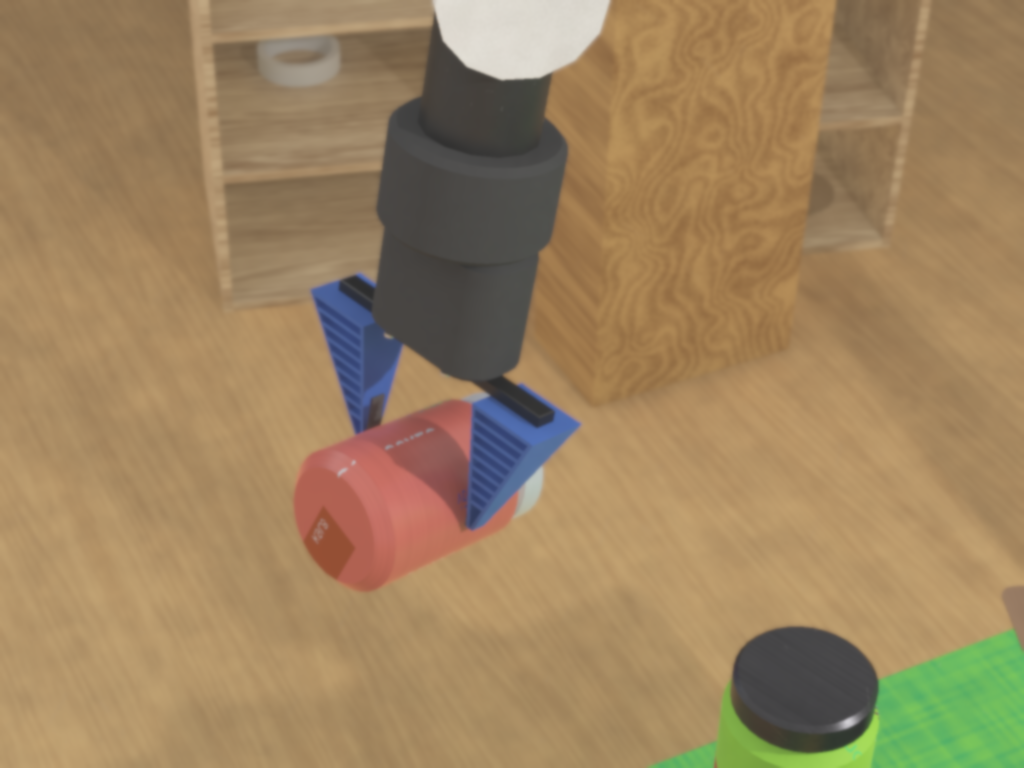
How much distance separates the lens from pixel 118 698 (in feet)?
5.760

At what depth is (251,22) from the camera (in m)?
2.011

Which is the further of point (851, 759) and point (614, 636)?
point (614, 636)

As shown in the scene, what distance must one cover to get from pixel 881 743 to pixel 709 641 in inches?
35.01

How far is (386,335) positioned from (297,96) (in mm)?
1433

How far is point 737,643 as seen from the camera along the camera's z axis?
1.824 meters

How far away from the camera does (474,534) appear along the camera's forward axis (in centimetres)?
86.5

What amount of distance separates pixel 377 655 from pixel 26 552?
1.182 ft

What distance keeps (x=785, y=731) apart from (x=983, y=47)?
6.927 feet

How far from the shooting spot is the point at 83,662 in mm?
1788

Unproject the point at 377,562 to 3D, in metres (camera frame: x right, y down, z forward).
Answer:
(-0.055, 0.074, 0.829)

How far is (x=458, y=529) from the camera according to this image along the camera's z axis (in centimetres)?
85.2

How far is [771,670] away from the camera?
0.765 metres

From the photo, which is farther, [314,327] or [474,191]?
[314,327]

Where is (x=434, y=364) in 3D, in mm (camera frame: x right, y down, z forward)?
(-31, -8, 812)

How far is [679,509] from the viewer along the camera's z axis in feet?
6.445
